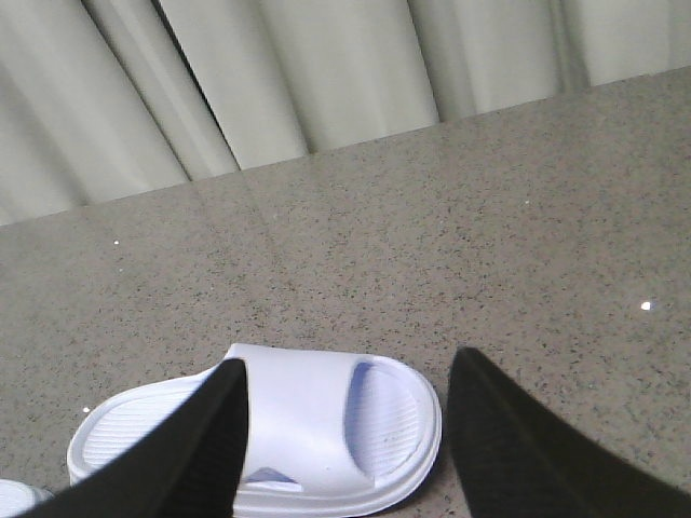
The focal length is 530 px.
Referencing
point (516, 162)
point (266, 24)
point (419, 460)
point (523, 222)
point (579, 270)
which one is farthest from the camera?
point (266, 24)

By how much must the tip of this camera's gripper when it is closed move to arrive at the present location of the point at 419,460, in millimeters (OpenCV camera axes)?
(34, 74, 147)

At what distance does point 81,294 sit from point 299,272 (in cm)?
25.1

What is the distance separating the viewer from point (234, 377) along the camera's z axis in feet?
0.332

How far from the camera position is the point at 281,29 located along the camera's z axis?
61.1 cm

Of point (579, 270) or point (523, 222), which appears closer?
point (579, 270)

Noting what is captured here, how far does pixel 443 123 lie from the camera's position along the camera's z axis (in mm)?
631

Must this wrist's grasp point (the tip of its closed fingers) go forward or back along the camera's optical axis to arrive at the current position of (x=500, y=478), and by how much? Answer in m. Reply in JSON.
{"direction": "back", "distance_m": 0.033}

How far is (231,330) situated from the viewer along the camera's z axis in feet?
1.419

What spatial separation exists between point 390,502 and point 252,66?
504 mm

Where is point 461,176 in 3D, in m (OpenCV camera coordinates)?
(0.110, -0.070, 0.521)

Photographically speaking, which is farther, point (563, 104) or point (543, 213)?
point (563, 104)

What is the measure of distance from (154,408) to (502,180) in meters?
0.350

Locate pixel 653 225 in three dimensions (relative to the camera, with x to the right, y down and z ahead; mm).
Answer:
(221, -17, 388)

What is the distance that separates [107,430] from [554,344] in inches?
11.49

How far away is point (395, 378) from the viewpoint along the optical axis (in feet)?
1.032

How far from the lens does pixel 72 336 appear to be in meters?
0.497

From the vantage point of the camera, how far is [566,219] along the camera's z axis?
0.421 m

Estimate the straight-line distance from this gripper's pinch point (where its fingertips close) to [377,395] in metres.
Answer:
0.204

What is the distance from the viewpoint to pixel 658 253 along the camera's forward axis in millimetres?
364

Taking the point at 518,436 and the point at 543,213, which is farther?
the point at 543,213

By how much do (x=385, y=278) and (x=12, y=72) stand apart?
1.856ft

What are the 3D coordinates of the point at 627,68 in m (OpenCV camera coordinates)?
(0.304, -0.196, 0.583)

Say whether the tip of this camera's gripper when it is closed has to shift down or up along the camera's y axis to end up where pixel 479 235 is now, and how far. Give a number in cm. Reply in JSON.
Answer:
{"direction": "up", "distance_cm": 4.2}

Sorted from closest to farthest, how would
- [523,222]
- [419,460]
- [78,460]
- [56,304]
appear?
[419,460] < [78,460] < [523,222] < [56,304]

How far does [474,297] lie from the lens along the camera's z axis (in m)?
0.382

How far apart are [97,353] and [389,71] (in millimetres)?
417
